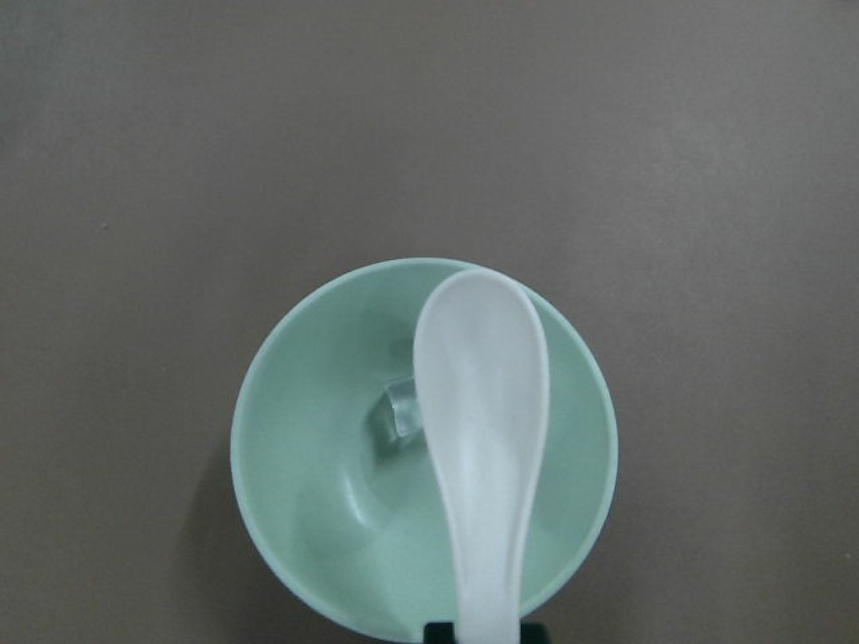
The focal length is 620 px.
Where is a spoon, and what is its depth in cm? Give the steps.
Location: (481, 431)
Edges: (432, 459), (543, 454)
Apparent size = √((543 − 432)² + (459 − 454)²) = 111 px
Actual size ≈ 3.2 cm
Depth = focal length × actual size / apparent size = 620 × 3.2 / 111 = 17.9 cm
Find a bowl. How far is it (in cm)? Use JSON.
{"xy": [275, 442], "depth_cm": 23.9}
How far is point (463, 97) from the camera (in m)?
0.34
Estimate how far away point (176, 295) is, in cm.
29.6
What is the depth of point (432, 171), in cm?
32.3
